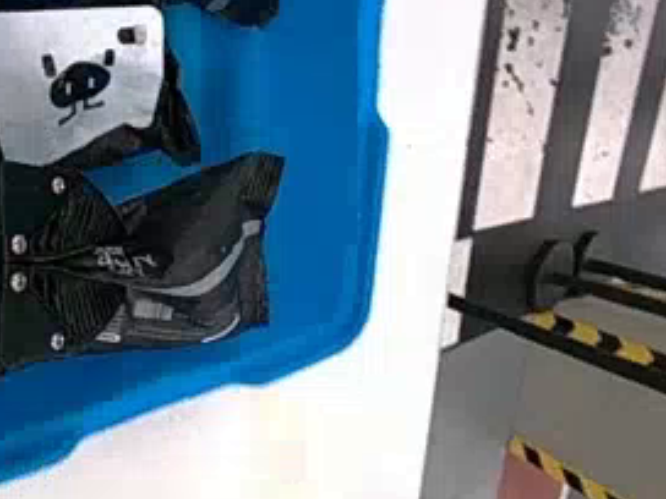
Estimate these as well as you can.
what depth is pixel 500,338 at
It's 227.1 cm away.
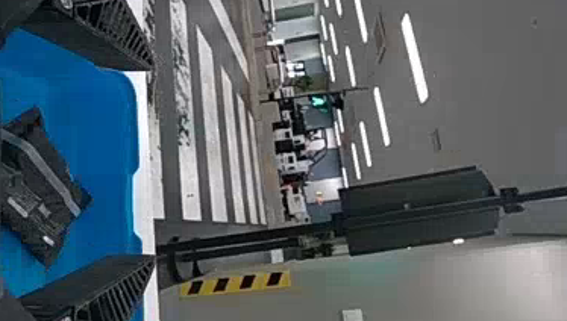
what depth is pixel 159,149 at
It's 236.0 cm away.
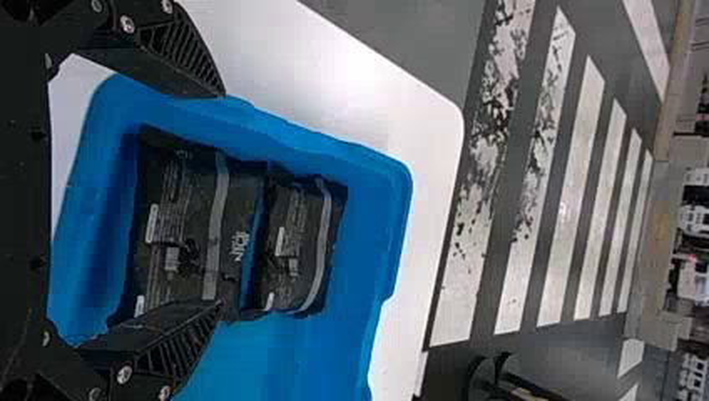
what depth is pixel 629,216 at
It's 462.3 cm away.
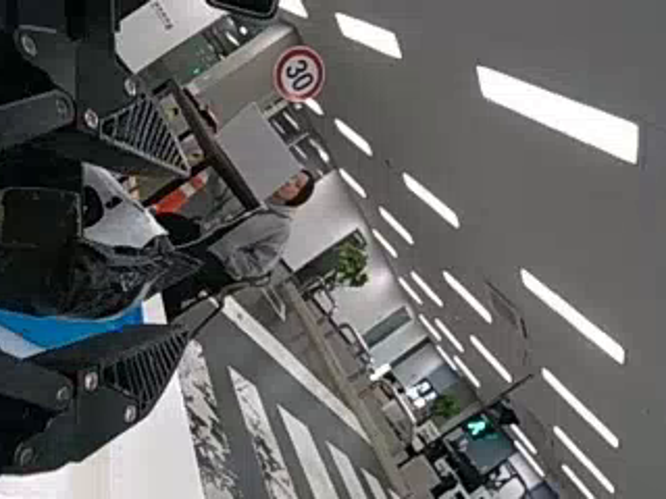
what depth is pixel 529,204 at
It's 381.1 cm away.
